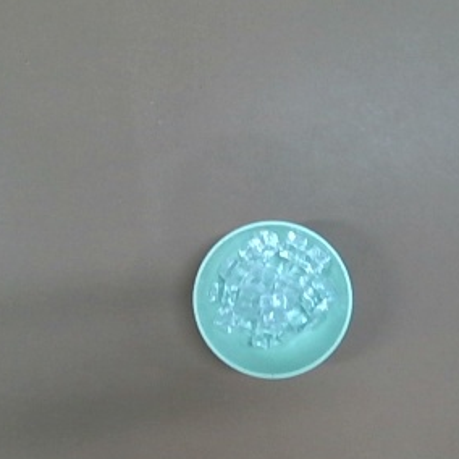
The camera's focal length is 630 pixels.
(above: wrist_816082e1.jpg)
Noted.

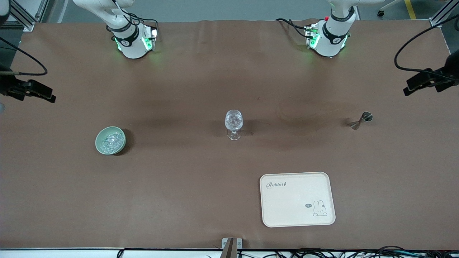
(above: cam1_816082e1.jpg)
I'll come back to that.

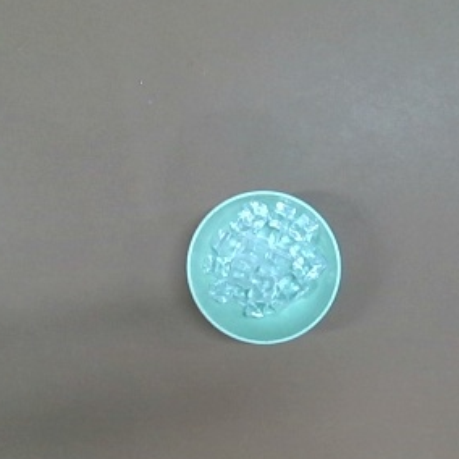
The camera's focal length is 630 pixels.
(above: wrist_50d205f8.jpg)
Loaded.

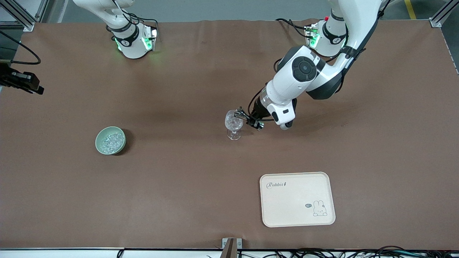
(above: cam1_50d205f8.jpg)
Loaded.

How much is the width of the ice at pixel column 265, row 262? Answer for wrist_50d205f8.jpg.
11.3 centimeters

